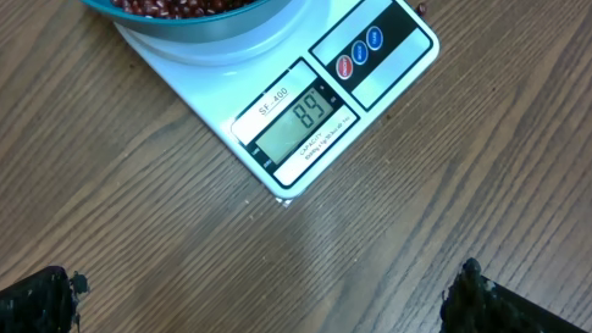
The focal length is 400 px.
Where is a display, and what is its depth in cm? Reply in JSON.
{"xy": [303, 117], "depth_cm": 25.4}
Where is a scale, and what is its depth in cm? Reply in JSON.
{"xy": [288, 87], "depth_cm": 25.5}
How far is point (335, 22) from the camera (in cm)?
26.0
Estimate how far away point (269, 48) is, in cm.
25.2
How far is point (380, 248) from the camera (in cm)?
25.9
